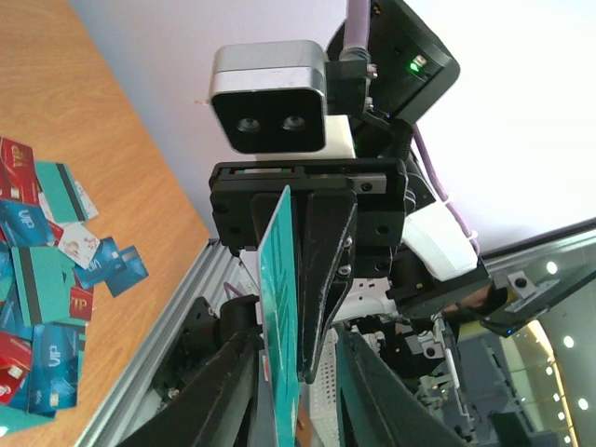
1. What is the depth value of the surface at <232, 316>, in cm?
55.4
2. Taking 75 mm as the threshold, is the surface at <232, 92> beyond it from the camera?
yes
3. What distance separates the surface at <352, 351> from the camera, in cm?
7.9
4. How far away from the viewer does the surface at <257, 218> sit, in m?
0.167
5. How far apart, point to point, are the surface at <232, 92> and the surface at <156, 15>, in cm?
66.5
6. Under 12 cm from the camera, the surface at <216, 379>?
yes
